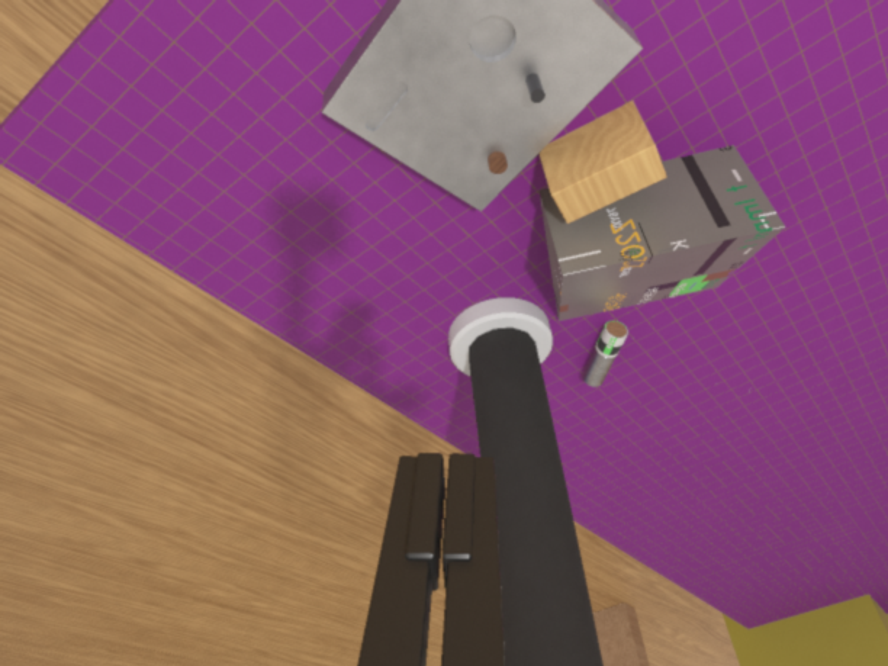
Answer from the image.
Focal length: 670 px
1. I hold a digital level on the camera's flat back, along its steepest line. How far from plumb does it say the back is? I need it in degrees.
42
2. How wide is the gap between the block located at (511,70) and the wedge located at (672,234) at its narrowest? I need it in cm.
3.6
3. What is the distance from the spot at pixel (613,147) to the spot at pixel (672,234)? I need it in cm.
6.7
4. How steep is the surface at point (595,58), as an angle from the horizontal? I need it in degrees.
0
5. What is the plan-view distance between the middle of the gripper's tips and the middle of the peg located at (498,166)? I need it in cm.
14.0
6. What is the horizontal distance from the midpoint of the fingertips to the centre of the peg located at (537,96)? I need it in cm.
10.6
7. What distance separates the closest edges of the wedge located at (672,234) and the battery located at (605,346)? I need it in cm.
1.3
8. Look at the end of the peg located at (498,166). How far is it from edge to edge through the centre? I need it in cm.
1.2
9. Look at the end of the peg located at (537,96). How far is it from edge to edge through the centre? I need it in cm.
0.9
